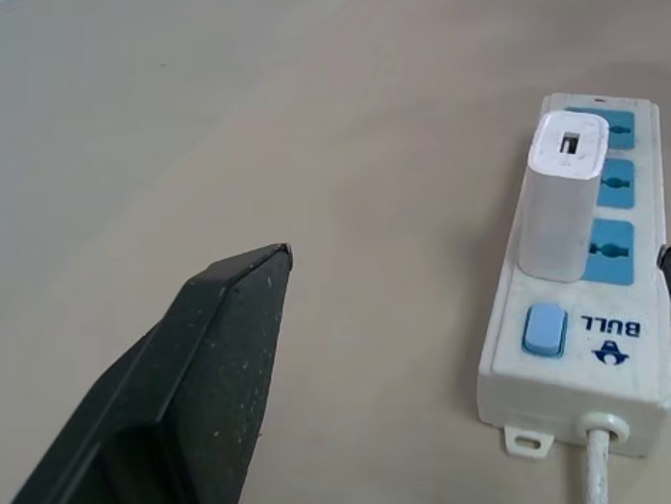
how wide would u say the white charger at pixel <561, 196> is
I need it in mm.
About 22 mm.

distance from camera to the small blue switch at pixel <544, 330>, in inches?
About 6.5 in.

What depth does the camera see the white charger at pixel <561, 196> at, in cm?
About 16.2 cm.

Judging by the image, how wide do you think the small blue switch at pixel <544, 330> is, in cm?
About 1.2 cm.

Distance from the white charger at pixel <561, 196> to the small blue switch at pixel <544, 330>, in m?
About 0.040 m.

